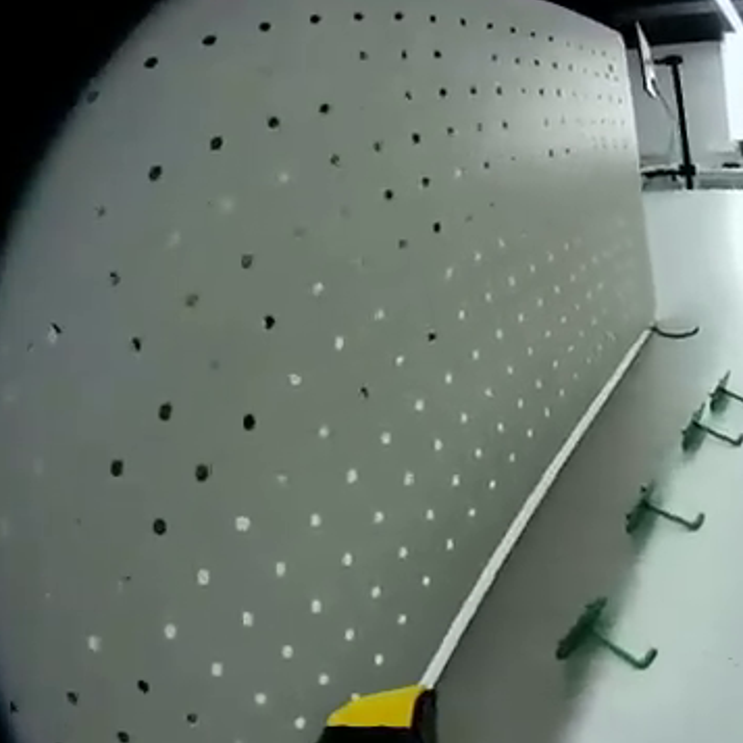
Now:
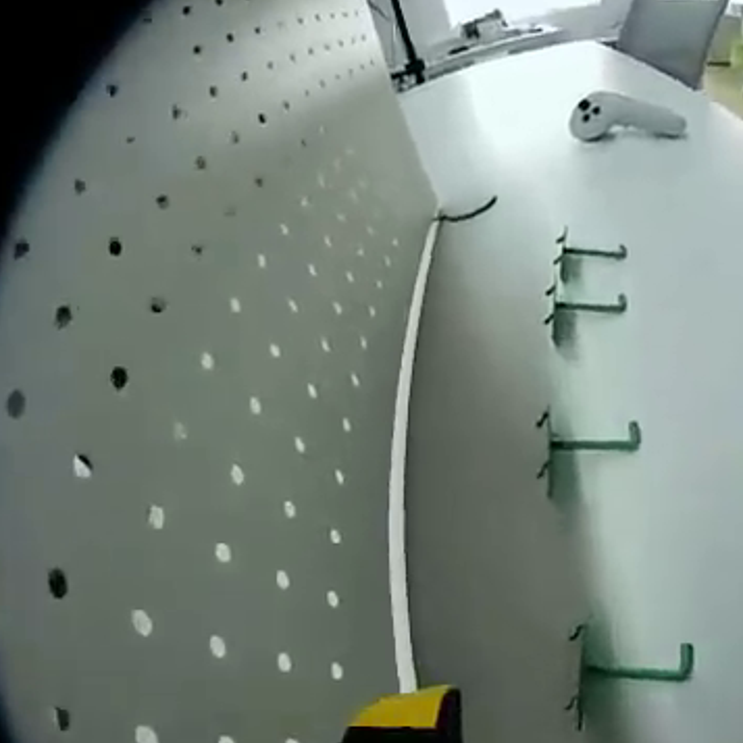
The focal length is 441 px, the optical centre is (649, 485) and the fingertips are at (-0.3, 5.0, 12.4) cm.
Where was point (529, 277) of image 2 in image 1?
[688, 399]
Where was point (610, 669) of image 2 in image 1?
[601, 637]
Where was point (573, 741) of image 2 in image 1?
[553, 664]
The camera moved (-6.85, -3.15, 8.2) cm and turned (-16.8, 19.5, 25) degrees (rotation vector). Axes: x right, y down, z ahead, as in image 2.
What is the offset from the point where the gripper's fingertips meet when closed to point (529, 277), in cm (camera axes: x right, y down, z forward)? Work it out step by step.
In image 1: (688, 399)
Lens distortion: too large to triangulate
Estimated depth ≈ 26.0 cm
Right of the camera ≈ -7.9 cm
Down from the camera ≈ -13.7 cm
From the fingertips = (right, down, depth) - fingertips = (-7.9, -13.7, 26.0) - (-0.3, 5.0, 12.4) = (-7.6, -18.7, 13.6) cm
If I closed now, would that point be between the fingertips? no
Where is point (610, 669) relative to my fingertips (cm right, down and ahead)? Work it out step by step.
In image 1: (601, 637)
Lens distortion: small
With the camera's turn undone = (601, 637) rotated by (16.8, -19.5, -25) degrees = (494, 550)
Shift in y = 550 - 669 = -119 px
Pixels from centre = 550 - 485 = 65 px
Depth = (focal length * move down - pixels from centre * move ahead) / shift = (441 * (-3.15) - 65 * 8.2) / (-119) = (-1389.15 - 533) / (-119) = -1922.15 / (-119) = 16.2 cm
Right of the camera ≈ -1.5 cm
Down from the camera ≈ 7.2 cm
From the fingertips = (right, down, depth) - fingertips = (-1.5, 7.2, 16.2) - (-0.3, 5.0, 12.4) = (-1.2, 2.2, 3.8) cm
If I closed now, would that point be between the fingertips? no
